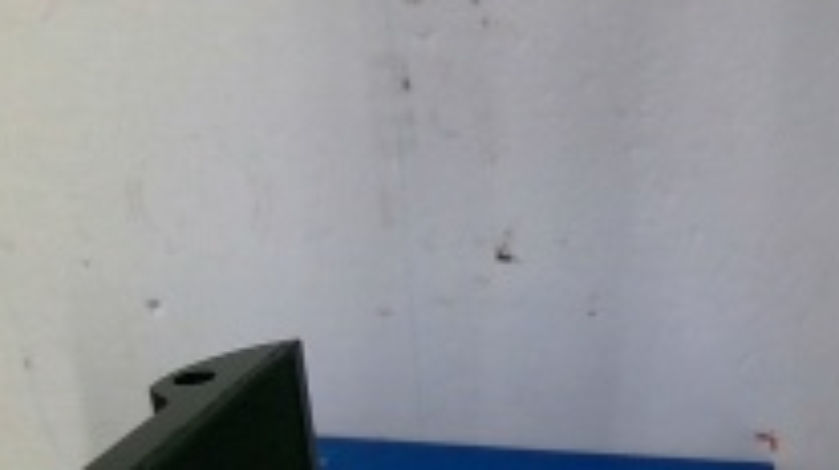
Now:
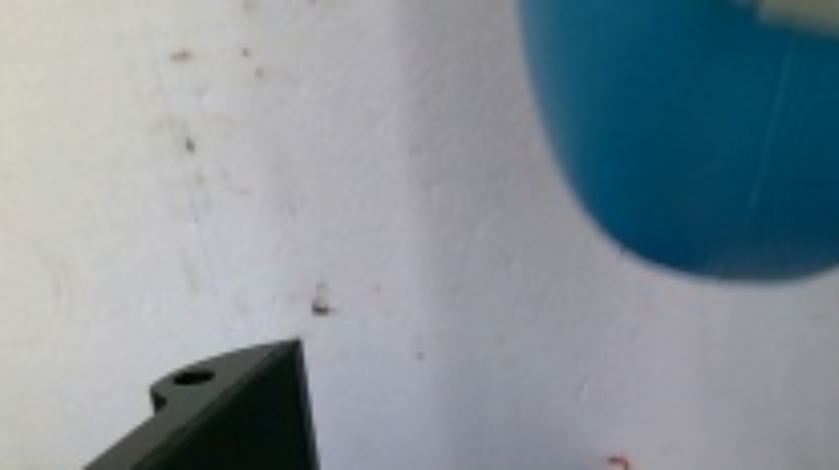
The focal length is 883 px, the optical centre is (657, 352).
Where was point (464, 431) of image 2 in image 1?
[622, 390]
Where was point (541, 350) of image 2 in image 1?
[710, 320]
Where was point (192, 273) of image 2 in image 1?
[387, 207]
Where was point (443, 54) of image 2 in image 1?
[664, 23]
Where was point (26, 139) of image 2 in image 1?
[252, 62]
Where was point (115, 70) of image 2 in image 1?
[348, 5]
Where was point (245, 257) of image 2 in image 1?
[441, 198]
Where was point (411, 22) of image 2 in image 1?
out of view
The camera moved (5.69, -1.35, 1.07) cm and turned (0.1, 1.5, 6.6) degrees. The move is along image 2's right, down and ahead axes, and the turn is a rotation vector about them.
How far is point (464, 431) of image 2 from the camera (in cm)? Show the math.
Same point in image 1: (622, 390)
Lens distortion: small
Without the rotation = (622, 390) rotated by (-0.1, -1.5, -6.6) degrees = (604, 397)
Shift in x = 604 - 464 = 140 px
Pixels from centre = 604 - 657 = -53 px
Depth = (focal length * move right - pixels from centre * move ahead) / shift = (883 * 5.69 - (-53) * 1.07) / 140 = (5024.27 - (-56.71)) / 140 = 5080.98 / 140 = 36.3 cm
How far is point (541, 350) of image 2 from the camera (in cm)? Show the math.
Same point in image 1: (710, 320)
Lens distortion: small
Without the rotation = (710, 320) rotated by (-0.1, -1.5, -6.6) degrees = (683, 317)
Shift in x = 683 - 541 = 142 px
Pixels from centre = 683 - 657 = 26 px
Depth = (focal length * move right - pixels from centre * move ahead) / shift = (883 * 5.69 - 26 * 1.07) / 142 = (5024.27 - 27.82) / 142 = 4996.45 / 142 = 35.2 cm
